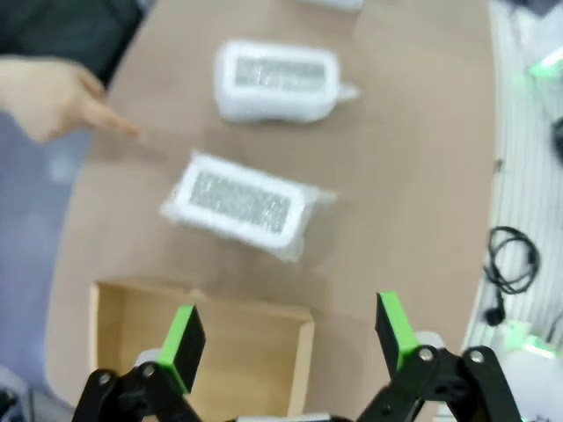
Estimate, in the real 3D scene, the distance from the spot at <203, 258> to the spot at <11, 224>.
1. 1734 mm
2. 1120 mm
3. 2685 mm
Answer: 1. 1734 mm
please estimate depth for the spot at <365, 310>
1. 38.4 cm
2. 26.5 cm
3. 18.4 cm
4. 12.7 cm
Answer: 1. 38.4 cm
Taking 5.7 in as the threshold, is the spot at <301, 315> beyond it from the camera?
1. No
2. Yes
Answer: 2. Yes
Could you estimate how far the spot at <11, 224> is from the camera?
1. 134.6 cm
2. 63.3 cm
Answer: 1. 134.6 cm
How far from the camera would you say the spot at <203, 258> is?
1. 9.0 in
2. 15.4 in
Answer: 2. 15.4 in
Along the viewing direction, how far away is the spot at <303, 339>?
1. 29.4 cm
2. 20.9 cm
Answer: 1. 29.4 cm
